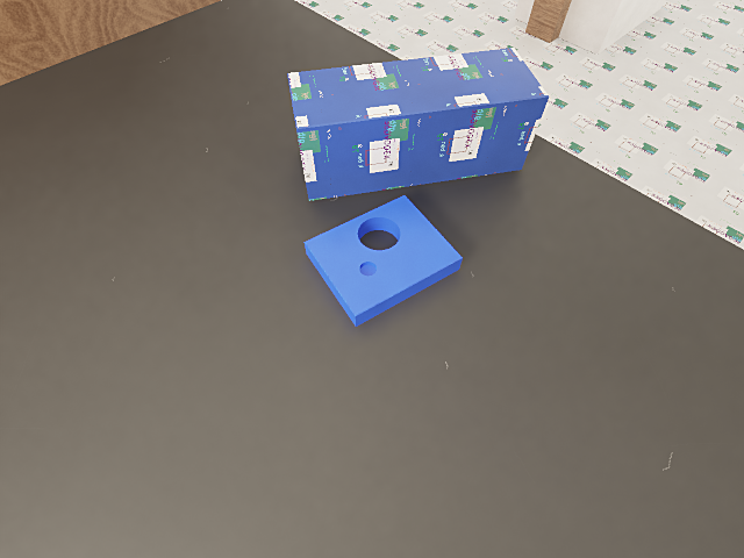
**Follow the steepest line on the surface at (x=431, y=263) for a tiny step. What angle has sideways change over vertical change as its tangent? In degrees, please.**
90

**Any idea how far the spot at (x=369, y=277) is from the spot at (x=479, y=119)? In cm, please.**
12.3

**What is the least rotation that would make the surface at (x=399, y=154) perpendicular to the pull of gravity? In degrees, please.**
90

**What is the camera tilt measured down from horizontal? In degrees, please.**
57

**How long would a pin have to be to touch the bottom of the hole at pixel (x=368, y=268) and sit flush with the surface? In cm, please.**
0.3

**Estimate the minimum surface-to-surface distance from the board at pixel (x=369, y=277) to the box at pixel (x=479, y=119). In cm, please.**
1.8

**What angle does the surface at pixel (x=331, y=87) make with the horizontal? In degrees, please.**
0

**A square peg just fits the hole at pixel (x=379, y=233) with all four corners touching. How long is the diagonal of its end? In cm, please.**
2.7

